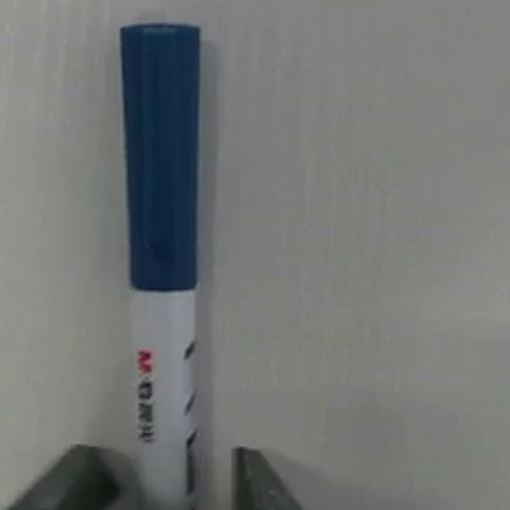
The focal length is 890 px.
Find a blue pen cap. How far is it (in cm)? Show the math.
Location: (162, 53)
Edges: (159, 26), (159, 291)
Size in pixels = 291 - 26 = 265 px
Physical size ~ 4.0 cm
Distance = focal length * physical size / size in pixels = 890 * 4.0 / 265 = 13.4 cm
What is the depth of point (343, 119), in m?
0.147
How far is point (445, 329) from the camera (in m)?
0.155
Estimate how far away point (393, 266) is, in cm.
15.2
